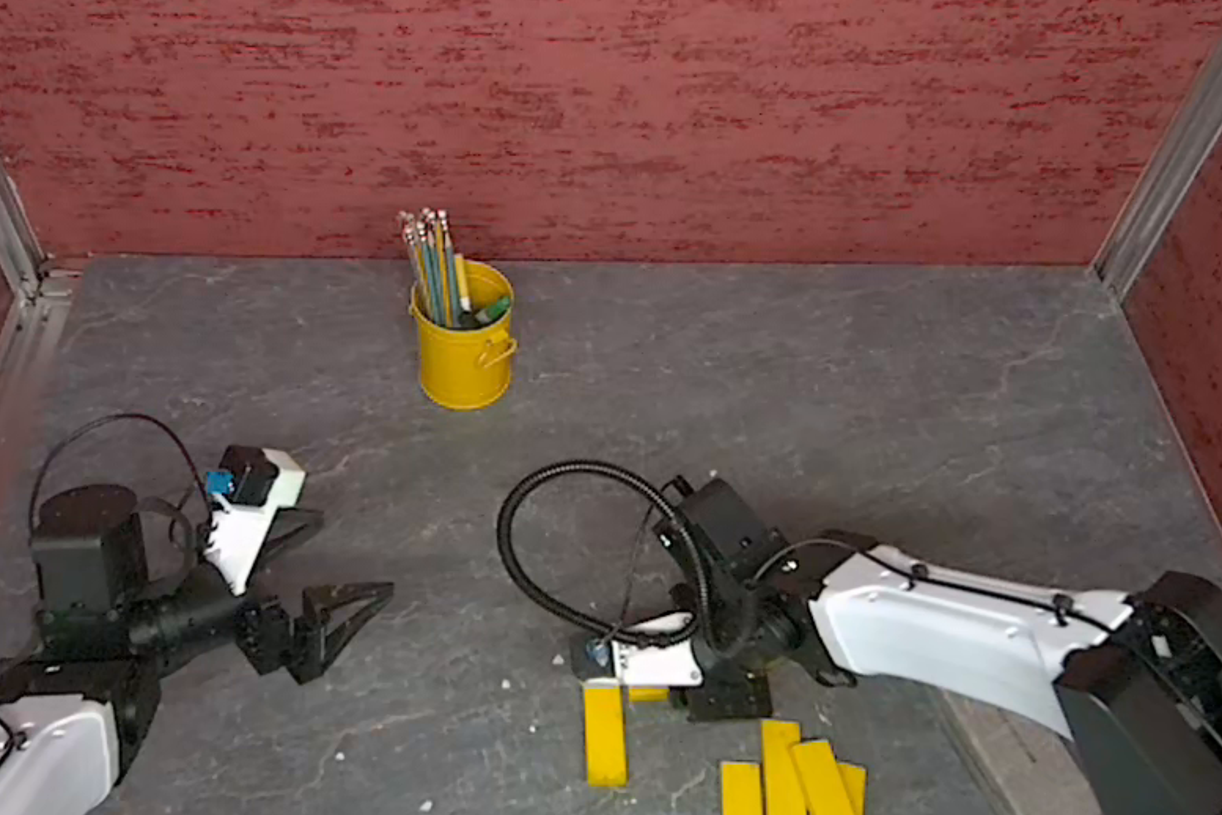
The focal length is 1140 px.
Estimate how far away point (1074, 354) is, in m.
1.18
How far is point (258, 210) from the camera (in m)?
1.22
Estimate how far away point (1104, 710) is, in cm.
47.9
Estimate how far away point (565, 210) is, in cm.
121.5
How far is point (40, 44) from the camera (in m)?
1.06
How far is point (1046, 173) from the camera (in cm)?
117.4
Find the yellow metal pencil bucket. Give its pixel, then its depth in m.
(455, 368), 1.082 m
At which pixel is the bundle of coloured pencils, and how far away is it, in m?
(442, 299), 1.059 m
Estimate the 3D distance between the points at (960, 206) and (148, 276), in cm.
86.9
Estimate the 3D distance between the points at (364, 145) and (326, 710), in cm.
55.1
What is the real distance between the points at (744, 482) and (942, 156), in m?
0.40
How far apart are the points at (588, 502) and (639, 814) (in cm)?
28.6
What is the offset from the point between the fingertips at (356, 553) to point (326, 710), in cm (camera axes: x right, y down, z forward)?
-3.7, 14.1, 8.6
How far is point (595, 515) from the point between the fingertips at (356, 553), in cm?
28.2
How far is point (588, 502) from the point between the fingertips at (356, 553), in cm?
28.6
